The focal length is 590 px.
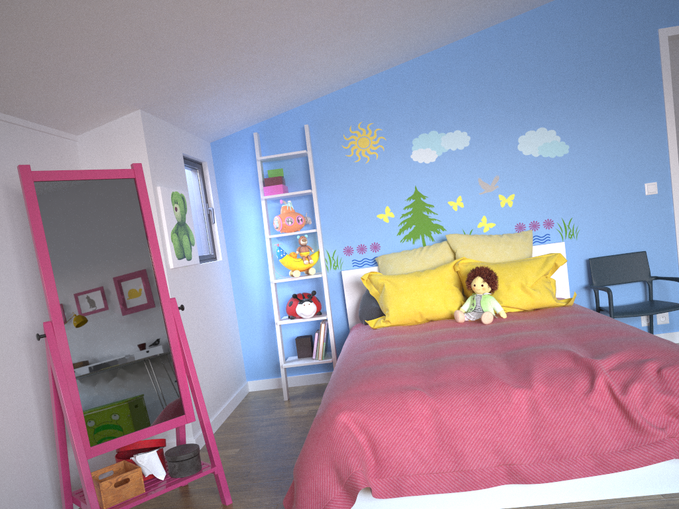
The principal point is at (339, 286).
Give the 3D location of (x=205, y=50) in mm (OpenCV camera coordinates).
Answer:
(-597, -1054, 2612)

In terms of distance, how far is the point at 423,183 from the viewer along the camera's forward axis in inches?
163

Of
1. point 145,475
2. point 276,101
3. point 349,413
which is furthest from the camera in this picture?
point 276,101

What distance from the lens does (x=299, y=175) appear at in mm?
4201

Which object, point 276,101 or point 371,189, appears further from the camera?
point 371,189

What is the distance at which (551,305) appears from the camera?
3.45 m

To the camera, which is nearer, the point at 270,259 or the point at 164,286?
the point at 164,286

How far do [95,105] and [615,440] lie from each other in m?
2.61

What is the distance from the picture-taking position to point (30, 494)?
2.35 meters

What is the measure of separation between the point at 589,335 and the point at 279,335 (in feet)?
6.79

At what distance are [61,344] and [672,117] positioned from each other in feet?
13.0

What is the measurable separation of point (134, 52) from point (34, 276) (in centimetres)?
105

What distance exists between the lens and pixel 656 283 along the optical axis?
4.07 meters

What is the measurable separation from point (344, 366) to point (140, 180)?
1.26 m

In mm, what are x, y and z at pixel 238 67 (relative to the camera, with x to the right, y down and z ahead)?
(-512, -1111, 2971)

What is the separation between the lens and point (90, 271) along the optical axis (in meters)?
2.33

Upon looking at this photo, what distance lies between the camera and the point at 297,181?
4204 mm

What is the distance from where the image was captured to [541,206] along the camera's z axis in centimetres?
408

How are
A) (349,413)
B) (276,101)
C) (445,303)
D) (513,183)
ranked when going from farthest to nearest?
(513,183) > (276,101) > (445,303) > (349,413)

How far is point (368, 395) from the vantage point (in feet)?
7.45

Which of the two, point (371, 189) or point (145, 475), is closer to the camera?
point (145, 475)

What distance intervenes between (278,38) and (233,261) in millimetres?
1867

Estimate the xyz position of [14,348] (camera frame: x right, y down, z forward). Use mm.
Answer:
(-1313, 251, 2375)
